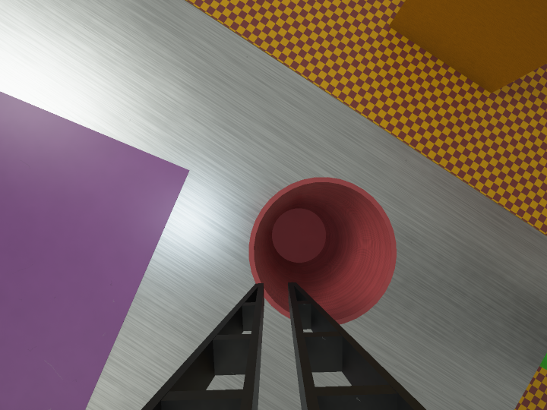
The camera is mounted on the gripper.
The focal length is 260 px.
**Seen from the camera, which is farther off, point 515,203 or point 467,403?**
Point 515,203.

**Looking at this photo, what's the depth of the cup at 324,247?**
About 258 millimeters.

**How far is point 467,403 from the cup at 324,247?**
About 219 millimeters.

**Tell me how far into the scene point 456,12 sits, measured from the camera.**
About 934 millimeters.

